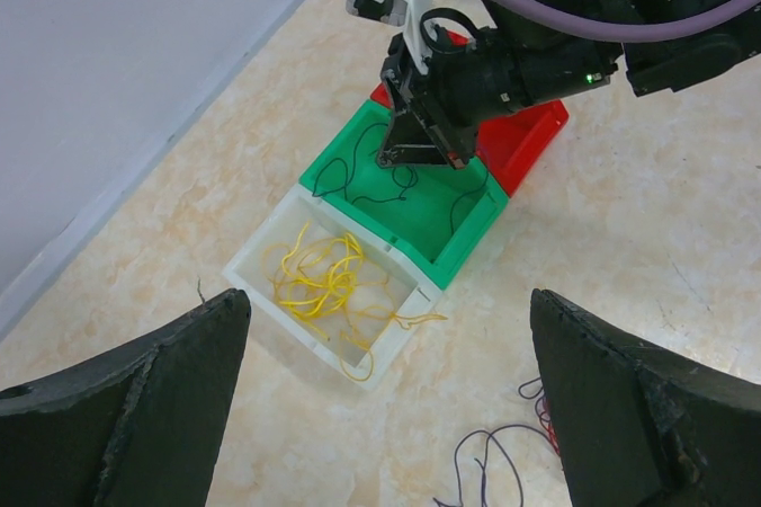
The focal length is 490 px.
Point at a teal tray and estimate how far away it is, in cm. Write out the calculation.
Position in the image: (408, 220)
Edges: (338, 135), (480, 239)
Apparent size = sqrt((480 - 338)**2 + (239 - 135)**2) = 176 px
Real size ~ 18.3 cm
Depth = focal length * real size / apparent size = 490 * 18.3 / 176 = 50.9 cm
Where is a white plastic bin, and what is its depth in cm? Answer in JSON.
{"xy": [413, 292], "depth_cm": 47.3}
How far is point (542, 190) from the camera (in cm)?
53.7
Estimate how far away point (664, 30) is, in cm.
24.9
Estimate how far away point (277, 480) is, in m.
0.472
